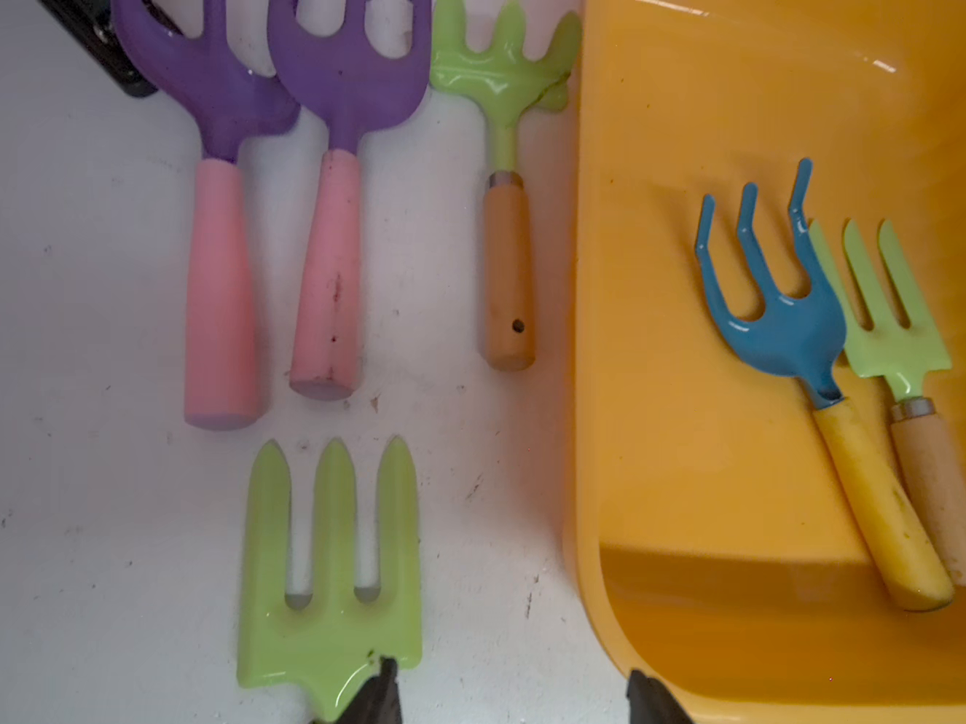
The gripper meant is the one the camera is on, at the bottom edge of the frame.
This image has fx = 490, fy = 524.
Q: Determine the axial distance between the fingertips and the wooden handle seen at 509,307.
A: 15.3 centimeters
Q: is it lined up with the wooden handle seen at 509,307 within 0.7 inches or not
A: nope
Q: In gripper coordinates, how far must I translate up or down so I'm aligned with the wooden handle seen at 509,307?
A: up: 3.6 centimeters
